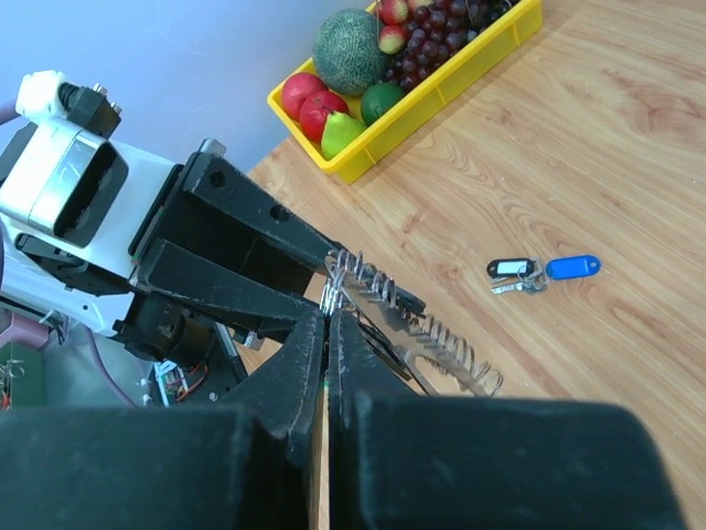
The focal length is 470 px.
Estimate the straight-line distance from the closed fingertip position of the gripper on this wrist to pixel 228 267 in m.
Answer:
0.092

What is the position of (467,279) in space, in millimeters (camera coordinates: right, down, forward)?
(125, 16, 528)

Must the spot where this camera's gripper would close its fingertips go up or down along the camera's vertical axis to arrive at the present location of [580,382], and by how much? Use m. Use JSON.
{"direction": "down", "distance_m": 0.087}

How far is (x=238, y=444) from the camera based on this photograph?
0.033 meters

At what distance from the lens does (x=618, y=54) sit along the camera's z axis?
1.900ft

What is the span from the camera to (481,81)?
65.8 cm

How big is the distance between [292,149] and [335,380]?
735mm

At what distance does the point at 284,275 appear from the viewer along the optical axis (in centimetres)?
24.7

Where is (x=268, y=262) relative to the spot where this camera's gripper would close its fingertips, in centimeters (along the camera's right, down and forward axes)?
(-2.9, -1.9, 9.0)

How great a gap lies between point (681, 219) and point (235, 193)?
0.437 metres

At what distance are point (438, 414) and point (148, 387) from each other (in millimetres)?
721

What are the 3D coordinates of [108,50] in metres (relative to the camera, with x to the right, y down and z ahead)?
(-0.348, -0.305, 0.648)

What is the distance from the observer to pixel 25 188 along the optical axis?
180mm

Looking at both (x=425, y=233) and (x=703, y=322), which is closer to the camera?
(x=703, y=322)

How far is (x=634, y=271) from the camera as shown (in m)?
0.455

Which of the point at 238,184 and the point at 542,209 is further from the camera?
the point at 542,209

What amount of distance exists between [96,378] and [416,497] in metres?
0.830

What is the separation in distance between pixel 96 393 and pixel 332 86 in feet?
1.957

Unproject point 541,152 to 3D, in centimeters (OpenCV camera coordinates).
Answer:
(21.9, -13.1, 56.2)

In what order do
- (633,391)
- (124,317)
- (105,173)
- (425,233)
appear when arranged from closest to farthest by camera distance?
(105,173)
(633,391)
(124,317)
(425,233)

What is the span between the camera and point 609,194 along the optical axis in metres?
0.501

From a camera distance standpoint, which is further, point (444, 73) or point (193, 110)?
point (193, 110)

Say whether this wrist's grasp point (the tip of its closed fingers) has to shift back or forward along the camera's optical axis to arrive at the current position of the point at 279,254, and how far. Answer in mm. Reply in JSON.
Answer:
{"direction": "forward", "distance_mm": 93}

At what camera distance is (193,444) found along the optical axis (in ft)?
0.105

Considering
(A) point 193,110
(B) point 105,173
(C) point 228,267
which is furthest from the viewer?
(A) point 193,110

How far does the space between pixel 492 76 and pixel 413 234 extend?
0.257 metres

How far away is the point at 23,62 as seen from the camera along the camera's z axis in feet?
1.995
